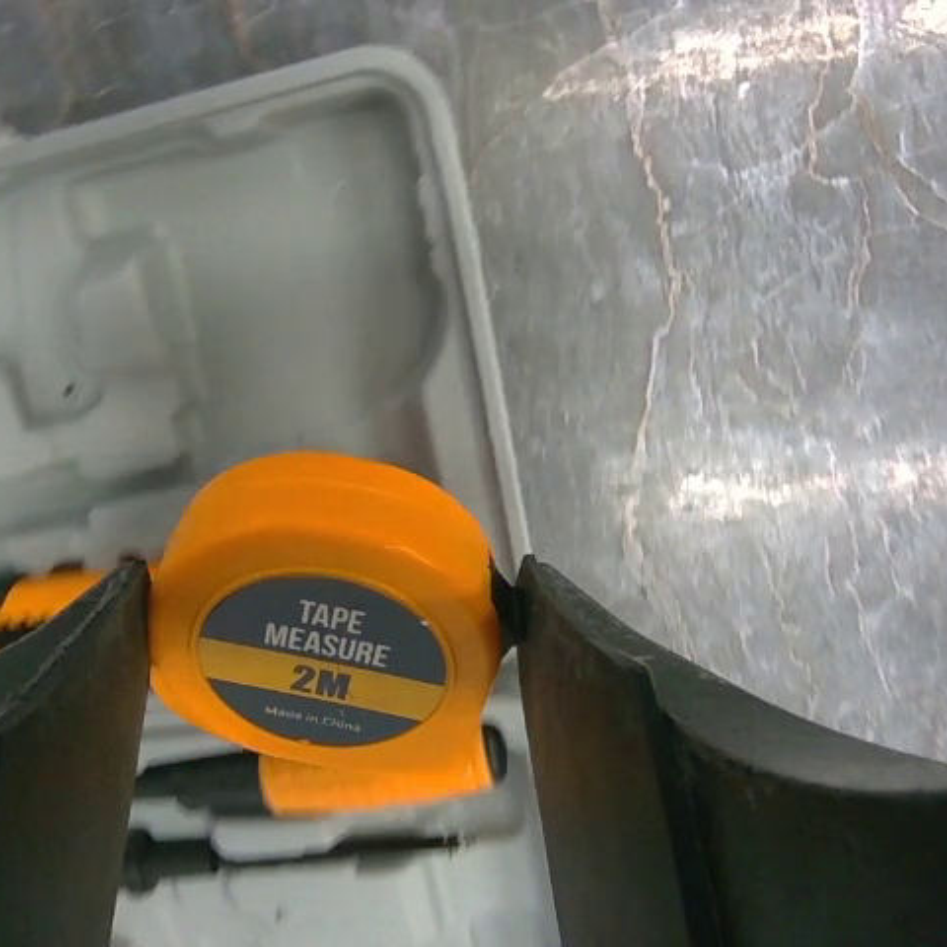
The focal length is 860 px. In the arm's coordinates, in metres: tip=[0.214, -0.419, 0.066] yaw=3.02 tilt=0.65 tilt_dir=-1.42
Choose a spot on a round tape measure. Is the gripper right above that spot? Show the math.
Round tape measure: pixel (328, 650)
Where the gripper would land: (339, 582)
Offset right in the picture ≈ 0.002 m
Offset up in the picture ≈ -0.005 m
Picture right, in the arm's axes = (cos(yaw), sin(yaw)) = (cos(3.02), sin(3.02)) = (-0.993, 0.121)
Picture up, in the arm's axes = (-sin(yaw), cos(yaw)) = (-0.121, -0.993)
Move = offset right × picture right + offset up × picture up = 0.002 × (-0.993, 0.121) + (-0.005) × (-0.121, -0.993) = (-0.001, 0.005) m
Goal = tip + move = (0.214, -0.419) + (-0.001, 0.005) = (0.213, -0.414) m
Length of the move = √((-0.001)² + 0.005²) = 0.005 m
Lined up (within 0.02 m)? 0.005 < 0.02, so yes
